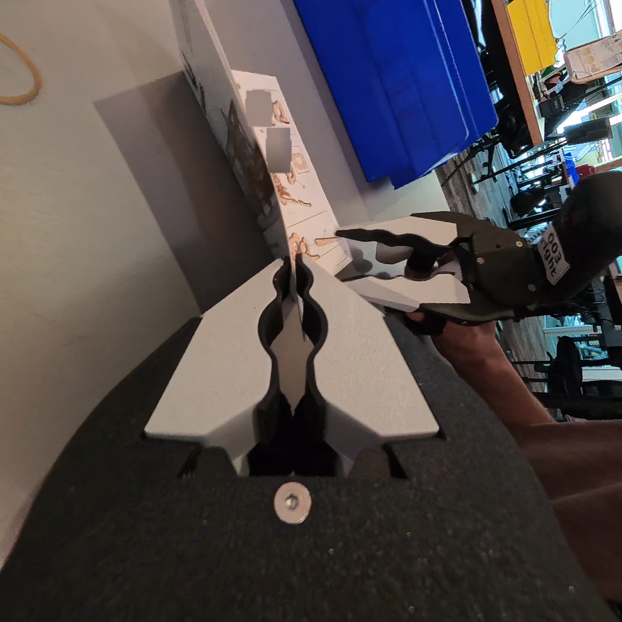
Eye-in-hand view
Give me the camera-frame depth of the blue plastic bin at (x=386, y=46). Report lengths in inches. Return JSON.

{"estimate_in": 9.8}

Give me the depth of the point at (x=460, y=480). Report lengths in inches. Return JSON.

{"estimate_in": 2.4}

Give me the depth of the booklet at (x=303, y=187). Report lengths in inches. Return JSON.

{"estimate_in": 9.5}

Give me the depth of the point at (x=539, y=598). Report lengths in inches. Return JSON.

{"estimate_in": 1.8}

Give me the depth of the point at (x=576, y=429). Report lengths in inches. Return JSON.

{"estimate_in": 12.8}

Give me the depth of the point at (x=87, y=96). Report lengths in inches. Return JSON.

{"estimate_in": 5.3}

